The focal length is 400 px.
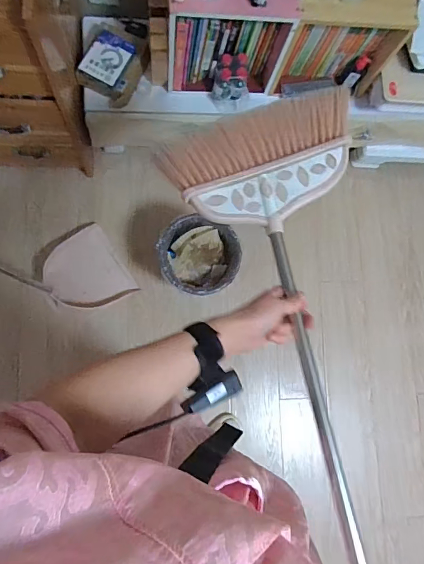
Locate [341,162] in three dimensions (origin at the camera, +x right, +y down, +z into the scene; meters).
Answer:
(0.189, -0.175, 0.578)

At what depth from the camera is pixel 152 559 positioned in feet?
0.63

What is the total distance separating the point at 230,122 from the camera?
22.71 inches

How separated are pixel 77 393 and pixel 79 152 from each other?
1.04 meters

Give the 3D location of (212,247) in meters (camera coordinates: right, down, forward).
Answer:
(0.002, -0.102, 1.171)

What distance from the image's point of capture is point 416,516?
1299mm

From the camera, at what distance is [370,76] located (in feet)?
3.71

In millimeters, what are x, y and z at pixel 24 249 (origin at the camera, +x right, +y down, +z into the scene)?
(-608, -105, 1290)

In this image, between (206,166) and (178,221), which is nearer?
(206,166)

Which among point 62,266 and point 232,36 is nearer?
point 232,36

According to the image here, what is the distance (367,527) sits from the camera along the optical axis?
129.9 cm

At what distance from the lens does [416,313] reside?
1.43 metres

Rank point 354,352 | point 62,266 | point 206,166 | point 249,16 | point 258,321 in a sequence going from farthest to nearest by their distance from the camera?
point 354,352
point 62,266
point 249,16
point 206,166
point 258,321

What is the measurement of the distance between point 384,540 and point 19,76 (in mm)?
1694

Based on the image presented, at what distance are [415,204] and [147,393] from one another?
1.43 meters

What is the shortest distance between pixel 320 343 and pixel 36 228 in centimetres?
103.2

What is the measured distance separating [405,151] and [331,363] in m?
0.79

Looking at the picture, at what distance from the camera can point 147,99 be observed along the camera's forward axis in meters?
1.14

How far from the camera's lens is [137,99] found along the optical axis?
3.747 feet

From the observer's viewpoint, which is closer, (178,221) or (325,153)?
(325,153)

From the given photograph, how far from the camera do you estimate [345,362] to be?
1373 mm

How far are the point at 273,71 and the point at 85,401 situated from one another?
1.04 m

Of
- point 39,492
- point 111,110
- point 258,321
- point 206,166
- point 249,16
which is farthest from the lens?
point 111,110
